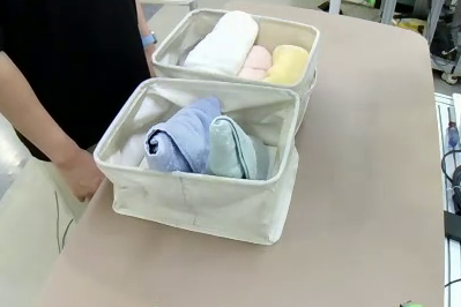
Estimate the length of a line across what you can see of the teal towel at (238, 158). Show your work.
Physical span ≈ 6.9 cm
Edges: (238, 177), (240, 127)
Apparent span = sqrt((240 - 238)^2 + (177 - 127)^2) = 50 px
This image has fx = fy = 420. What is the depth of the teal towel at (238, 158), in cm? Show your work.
Depth = focal length * physical span / apparent span = 420 * 6.9 / 50 = 58.0 cm
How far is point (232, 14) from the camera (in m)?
0.811
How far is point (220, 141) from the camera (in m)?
0.511
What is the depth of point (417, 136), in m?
0.814
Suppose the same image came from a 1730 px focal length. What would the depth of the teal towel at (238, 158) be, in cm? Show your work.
Depth = focal length * physical span / apparent span = 1730 * 6.9 / 50 = 238.7 cm
